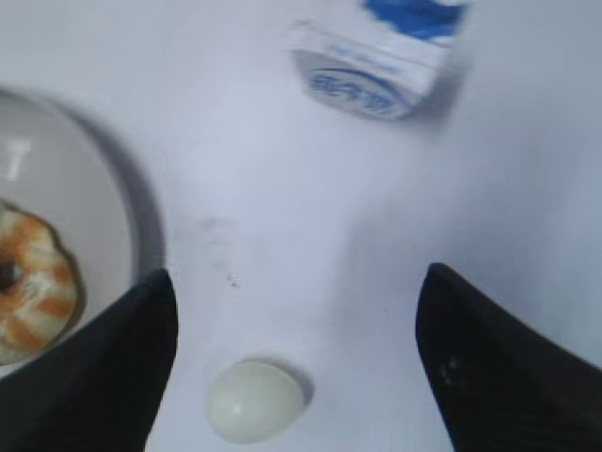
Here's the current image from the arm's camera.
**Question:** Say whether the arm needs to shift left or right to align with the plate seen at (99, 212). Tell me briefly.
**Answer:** Easy: left.

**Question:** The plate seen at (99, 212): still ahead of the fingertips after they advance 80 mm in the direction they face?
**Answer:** yes

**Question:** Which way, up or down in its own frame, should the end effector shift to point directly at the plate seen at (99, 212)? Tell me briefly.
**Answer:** You'd move down.

